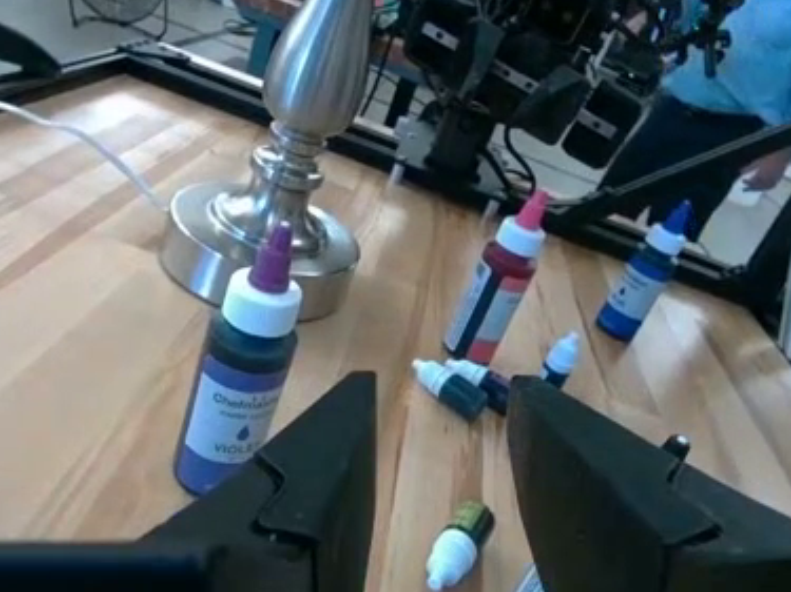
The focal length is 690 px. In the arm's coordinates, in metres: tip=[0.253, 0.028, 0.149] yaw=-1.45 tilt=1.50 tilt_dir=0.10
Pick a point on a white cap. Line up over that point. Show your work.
White cap: at (258, 312)
Spot straight below the gripper: below the picture
Error right in the picture ≈ -0.041 m
Error up in the picture ≈ 0.130 m
Picture right, in the arm's axes = (cos(yaw), sin(yaw)) = (cos(-1.45), sin(-1.45)) = (0.121, -0.993)
Picture up, in the arm's axes = (-sin(yaw), cos(yaw)) = (0.993, 0.121)
Move = error right · picture right + error up · picture up = -0.041 · (0.121, -0.993) + 0.130 · (0.993, 0.121) = (0.124, 0.056) m
New position = tip + move = (0.253, 0.028) + (0.124, 0.056) = (0.377, 0.084) m
Length of the move = √(0.124² + 0.056²) = 0.136 m
Lined up to begin with (within 0.02 m)? 0.136 ≥ 0.02, so no
